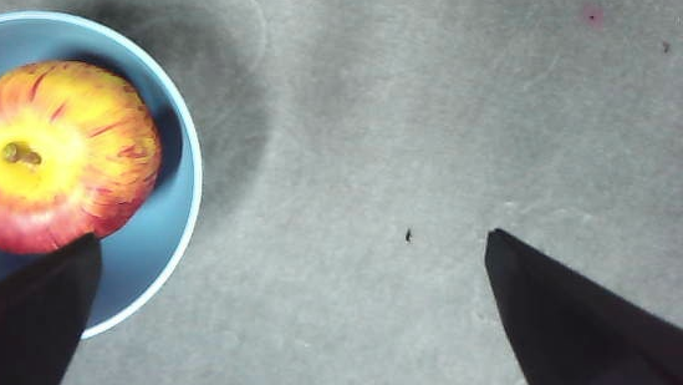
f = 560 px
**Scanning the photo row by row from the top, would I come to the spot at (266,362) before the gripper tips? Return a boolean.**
false

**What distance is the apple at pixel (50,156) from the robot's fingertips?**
11.3cm

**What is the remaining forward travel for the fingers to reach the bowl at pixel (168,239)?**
7.8cm

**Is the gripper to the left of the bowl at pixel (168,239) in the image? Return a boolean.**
false

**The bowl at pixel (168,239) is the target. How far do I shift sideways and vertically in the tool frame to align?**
left by 4.9cm, down by 4.9cm

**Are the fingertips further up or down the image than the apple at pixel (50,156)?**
down

